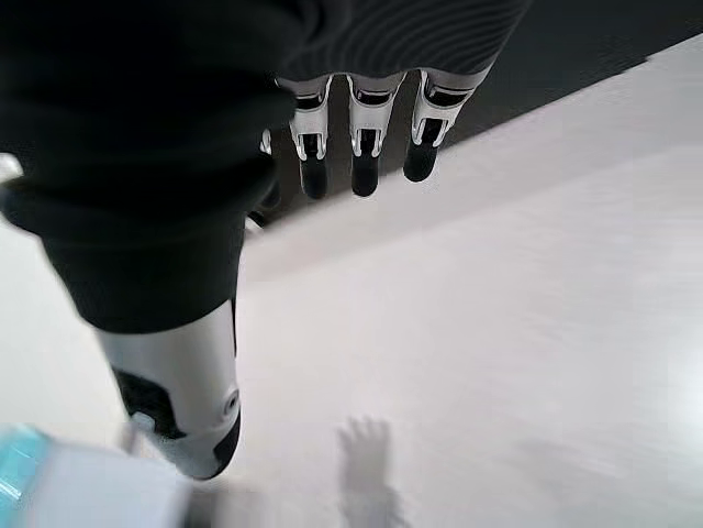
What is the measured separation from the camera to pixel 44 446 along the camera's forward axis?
1.302 ft

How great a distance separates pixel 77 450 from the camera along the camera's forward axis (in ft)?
1.400

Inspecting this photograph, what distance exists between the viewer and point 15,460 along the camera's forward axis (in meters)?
0.363

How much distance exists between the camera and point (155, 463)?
0.504 m

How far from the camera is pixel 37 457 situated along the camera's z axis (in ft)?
1.242
